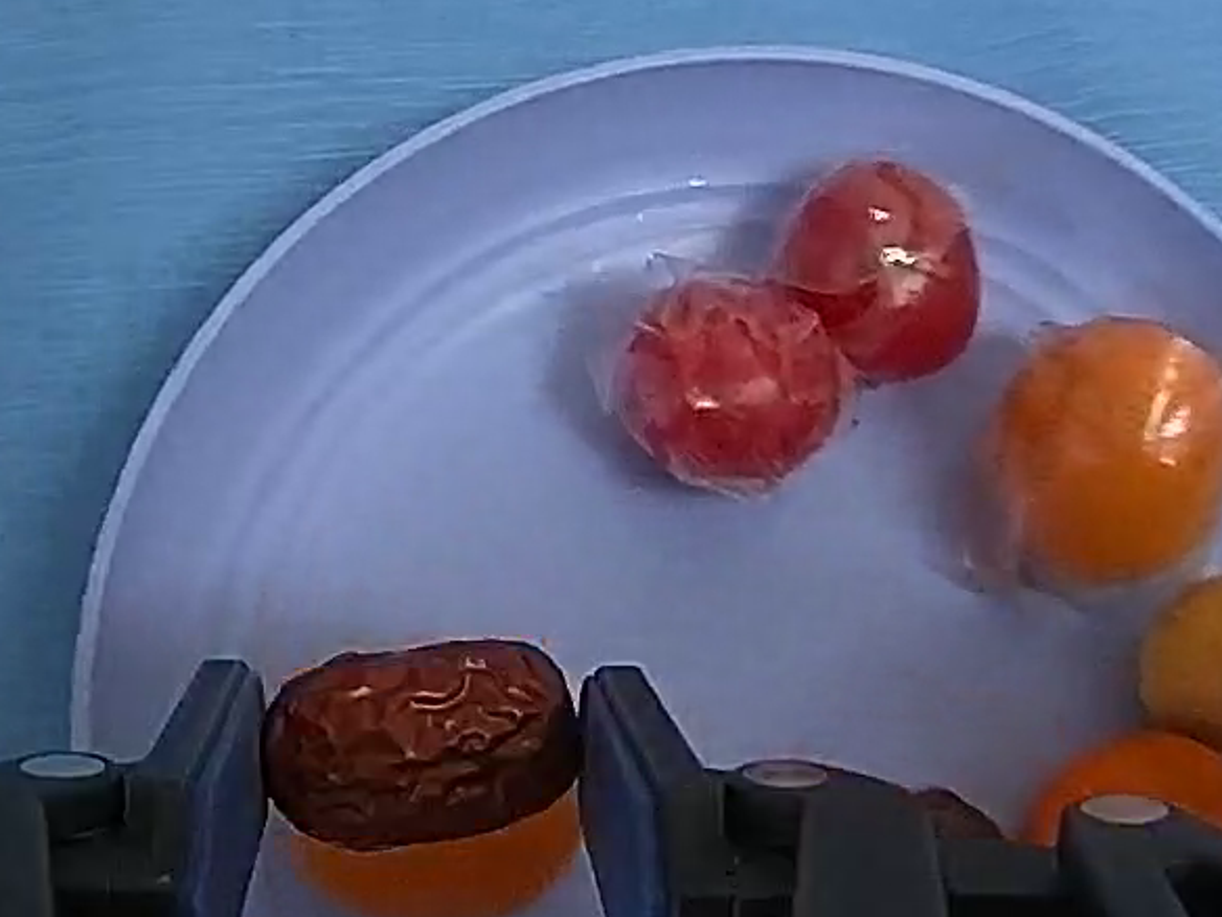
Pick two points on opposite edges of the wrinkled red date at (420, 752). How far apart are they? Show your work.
True size ~ 2.0 cm
Edges: (408, 649), (431, 842)
Size in the image = sqrt((431 - 408)**2 + (842 - 649)**2) = 194 px
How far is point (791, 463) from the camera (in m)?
0.21
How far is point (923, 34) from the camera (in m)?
0.26
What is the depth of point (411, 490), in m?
0.22
